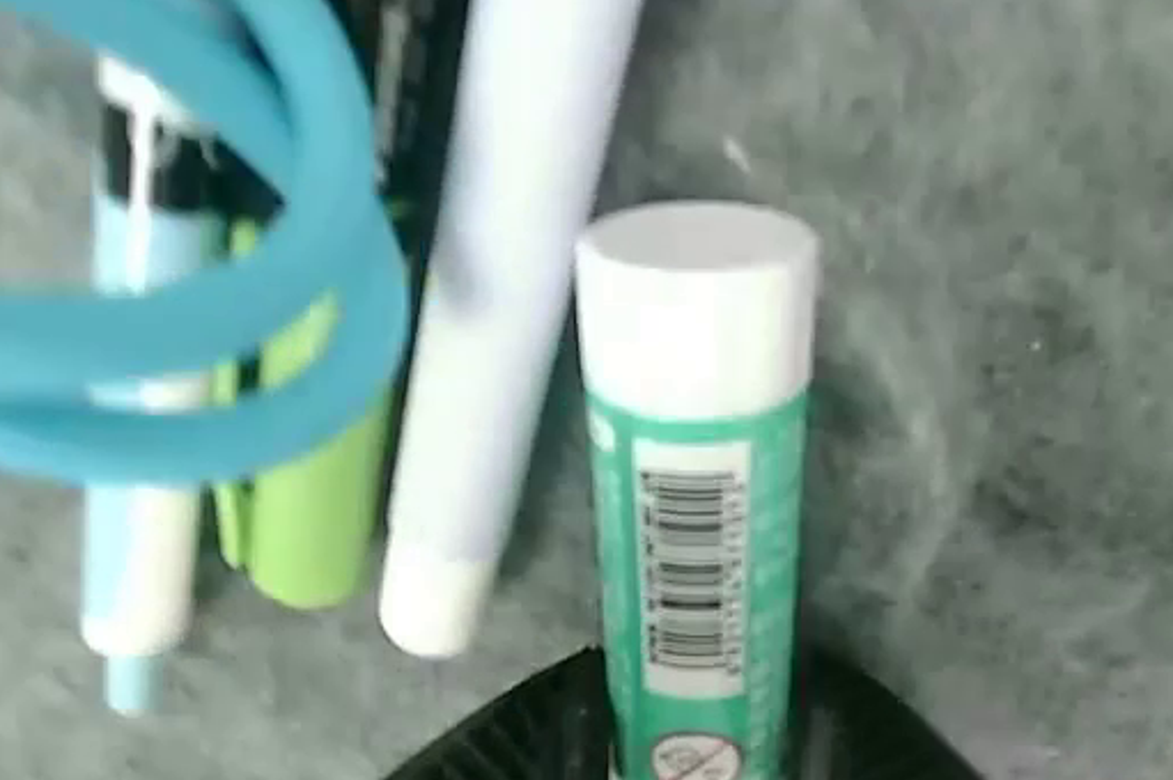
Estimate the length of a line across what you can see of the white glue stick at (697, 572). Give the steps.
True size ≈ 1.9 cm
Endpoints: (602, 572), (795, 572)
Size in the image = 795 − 602 = 193 px
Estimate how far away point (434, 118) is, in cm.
8.7
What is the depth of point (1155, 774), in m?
0.127
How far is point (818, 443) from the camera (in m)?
0.105
